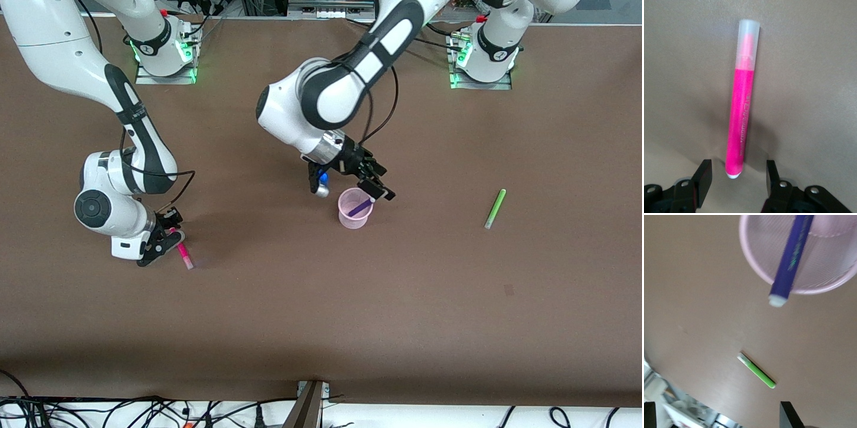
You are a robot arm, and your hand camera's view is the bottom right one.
Query: Need to know: does aligning with the holder at [851, 265] require a leftward move of the jaws?
Result: nope
Query: Where is the purple pen at [795, 248] relative to my fingertips, in my own frame in inches?
Result: right: 2.2 inches, then up: 4.7 inches, then back: 0.2 inches
Query: From the wrist camera's point of view, how high or low is the holder at [851, 265] relative to the gripper's aim in inches?
Result: up: 4.3 inches
